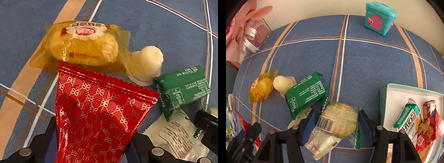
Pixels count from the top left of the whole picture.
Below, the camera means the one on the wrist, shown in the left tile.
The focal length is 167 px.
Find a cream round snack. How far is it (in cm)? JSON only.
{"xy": [147, 63], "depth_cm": 17.0}
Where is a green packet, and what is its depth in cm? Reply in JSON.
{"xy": [182, 90], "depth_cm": 16.7}
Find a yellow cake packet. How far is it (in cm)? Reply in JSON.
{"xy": [87, 44], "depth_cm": 16.2}
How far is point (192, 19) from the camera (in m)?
0.242
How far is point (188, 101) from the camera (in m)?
0.162
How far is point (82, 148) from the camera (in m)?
0.099
